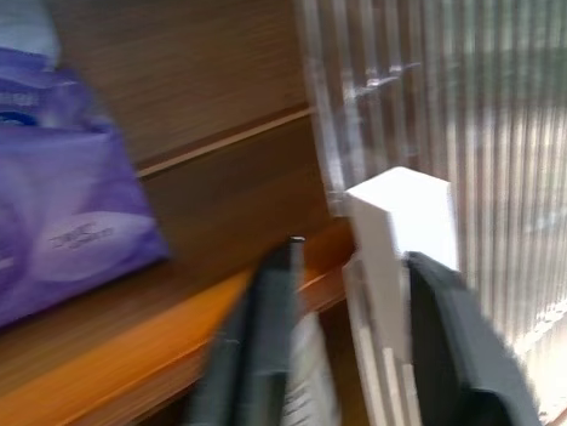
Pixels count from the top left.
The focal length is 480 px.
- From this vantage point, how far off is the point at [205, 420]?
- 6.6 centimeters
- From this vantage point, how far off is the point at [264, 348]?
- 7.6 centimeters
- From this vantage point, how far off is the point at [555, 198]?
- 18.8 centimeters
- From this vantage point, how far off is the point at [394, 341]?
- 12.4 centimeters
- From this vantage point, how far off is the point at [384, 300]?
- 11.9 centimeters
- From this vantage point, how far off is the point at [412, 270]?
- 11.0 centimeters
